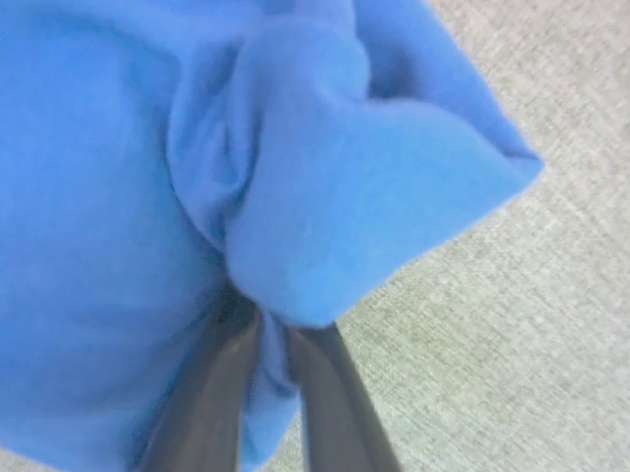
What distance separates point (395, 377) from the camera?
Options: 0.112m | 0.020m | 0.063m | 0.036m
Answer: 0.112m
Which is nearest the camera out of point (516, 46) and point (517, 427)?
Options: point (517, 427) | point (516, 46)
Answer: point (516, 46)
the depth at point (480, 341)?
Options: 0.058m | 0.112m
Answer: 0.112m
Distance of point (520, 317) relative to point (395, 377)?
Options: 0.036m | 0.010m | 0.019m | 0.006m
Answer: 0.036m
Quick check: how far is point (372, 377) from point (554, 337)?
Options: 0.049m | 0.348m | 0.094m | 0.181m
Answer: 0.049m
What's the camera's distance to point (554, 337)?
Options: 0.113m | 0.027m | 0.055m
Answer: 0.113m
Give me the depth of point (520, 317).
Options: 0.284m | 0.453m | 0.178m | 0.111m
Answer: 0.111m
